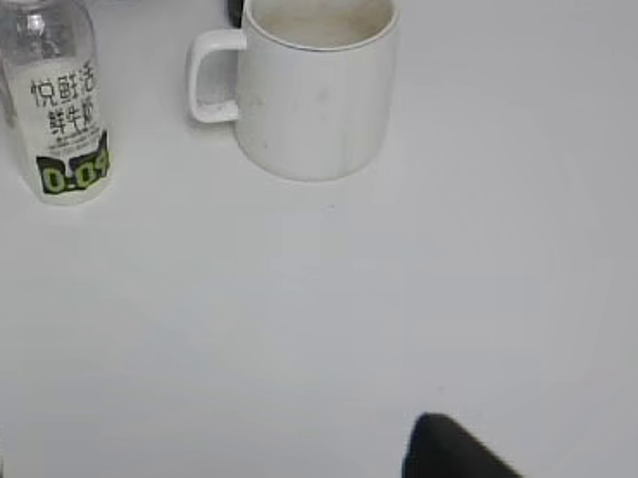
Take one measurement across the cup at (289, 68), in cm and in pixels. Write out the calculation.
Physical size ≈ 10.9 cm
Opposite edges: (188, 58), (392, 80)
Apparent size = sqrt((392 - 188)^2 + (80 - 58)^2) = 205 px
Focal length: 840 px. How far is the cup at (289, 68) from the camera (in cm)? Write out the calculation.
Distance = focal length * physical size / apparent size = 840 * 10.9 / 205 = 44.7 cm
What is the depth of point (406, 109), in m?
0.511
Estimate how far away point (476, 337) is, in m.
0.410
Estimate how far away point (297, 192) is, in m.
0.471
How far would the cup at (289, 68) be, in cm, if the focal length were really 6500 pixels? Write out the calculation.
Distance = focal length * physical size / apparent size = 6500 * 10.9 / 205 = 345.6 cm
